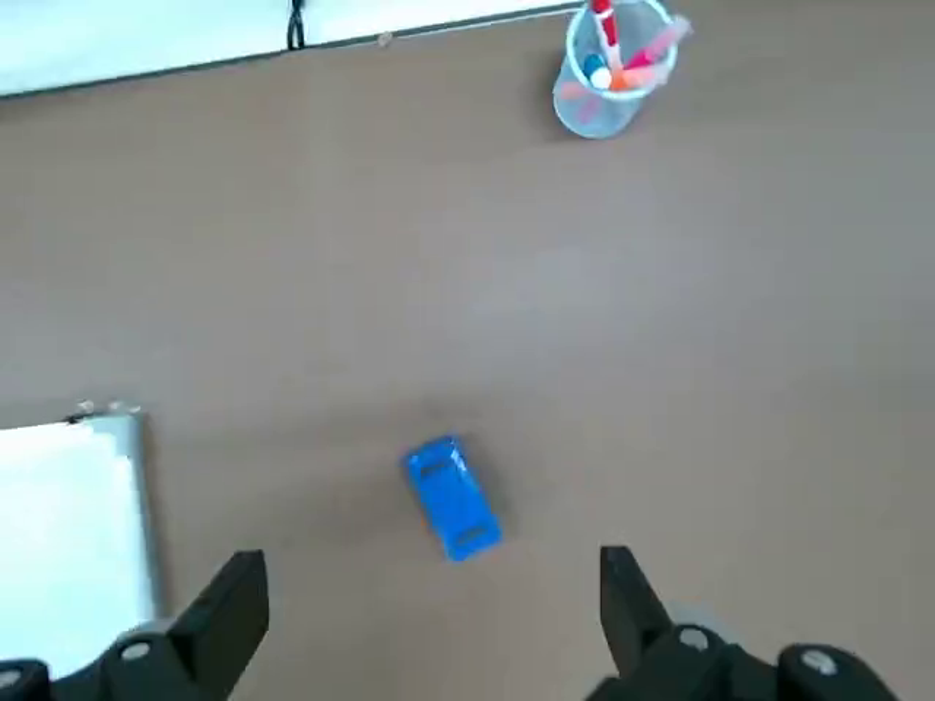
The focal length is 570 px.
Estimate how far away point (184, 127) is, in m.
0.561
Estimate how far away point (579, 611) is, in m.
0.555
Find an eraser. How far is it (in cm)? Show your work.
Location: (450, 498)
Edges: (425, 444), (478, 552)
Apparent size = sqrt((478 - 425)**2 + (552 - 444)**2) = 120 px
Physical size ~ 11.1 cm
Depth = focal length * physical size / apparent size = 570 * 11.1 / 120 = 52.7 cm
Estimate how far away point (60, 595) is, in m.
0.556
